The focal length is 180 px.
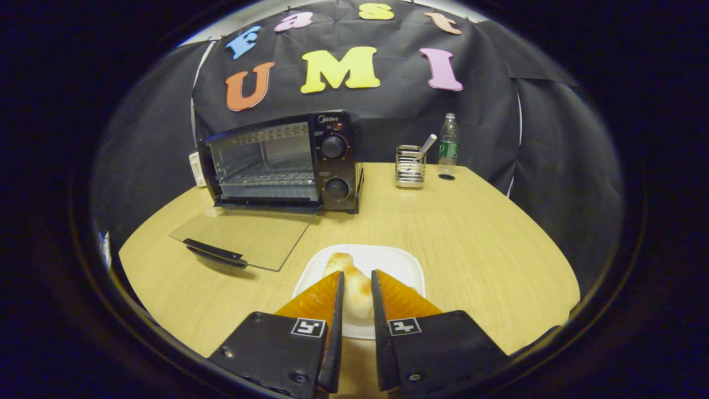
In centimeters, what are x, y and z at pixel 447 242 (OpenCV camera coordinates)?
(14.0, 6.9, 23.8)

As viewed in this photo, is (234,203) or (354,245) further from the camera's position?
(234,203)

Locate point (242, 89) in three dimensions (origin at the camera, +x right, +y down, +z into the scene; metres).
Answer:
(-0.594, -0.675, 0.596)

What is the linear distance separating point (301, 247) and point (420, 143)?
2.147 feet

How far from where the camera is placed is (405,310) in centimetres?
8.2

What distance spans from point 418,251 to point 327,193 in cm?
17.7

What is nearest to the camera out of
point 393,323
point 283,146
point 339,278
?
point 393,323

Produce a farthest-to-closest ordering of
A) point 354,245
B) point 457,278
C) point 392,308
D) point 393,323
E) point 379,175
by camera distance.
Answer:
point 379,175 → point 354,245 → point 457,278 → point 392,308 → point 393,323

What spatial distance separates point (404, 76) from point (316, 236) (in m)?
0.766

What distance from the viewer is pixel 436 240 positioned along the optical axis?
0.245m

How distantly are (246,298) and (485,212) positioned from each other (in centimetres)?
44.3

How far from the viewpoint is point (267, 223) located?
0.991 ft

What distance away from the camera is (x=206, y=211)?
1.128 ft

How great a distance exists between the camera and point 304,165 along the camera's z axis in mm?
456

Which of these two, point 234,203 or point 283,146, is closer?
point 234,203

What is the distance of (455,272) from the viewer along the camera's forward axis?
0.184 metres

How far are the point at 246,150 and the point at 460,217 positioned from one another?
518 millimetres

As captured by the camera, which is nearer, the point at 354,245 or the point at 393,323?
the point at 393,323

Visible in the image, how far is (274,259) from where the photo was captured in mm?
220

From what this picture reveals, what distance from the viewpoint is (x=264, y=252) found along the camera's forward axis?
0.231 metres

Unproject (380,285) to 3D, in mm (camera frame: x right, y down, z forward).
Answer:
(18, 70, 119)

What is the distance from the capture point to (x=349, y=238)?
0.266 metres

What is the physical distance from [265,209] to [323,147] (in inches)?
7.22
